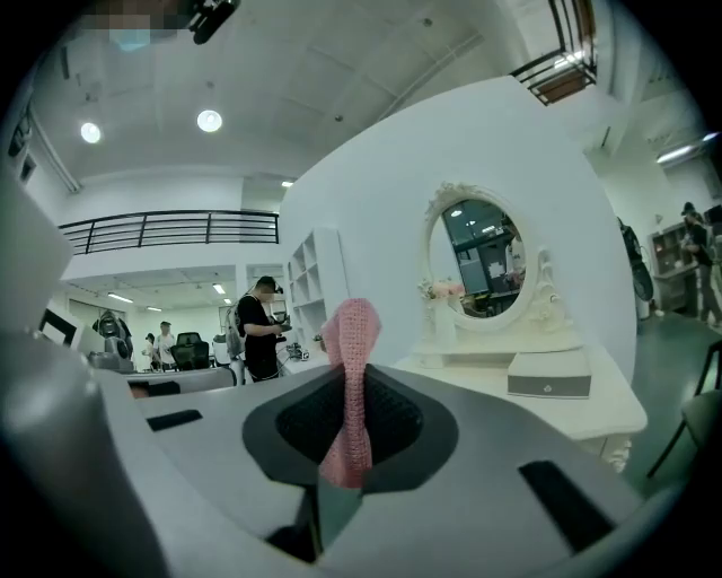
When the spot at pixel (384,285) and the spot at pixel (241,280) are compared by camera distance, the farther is the spot at pixel (241,280).
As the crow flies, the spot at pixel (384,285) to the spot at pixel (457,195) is 0.7 m.
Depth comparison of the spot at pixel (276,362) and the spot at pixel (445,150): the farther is the spot at pixel (276,362).
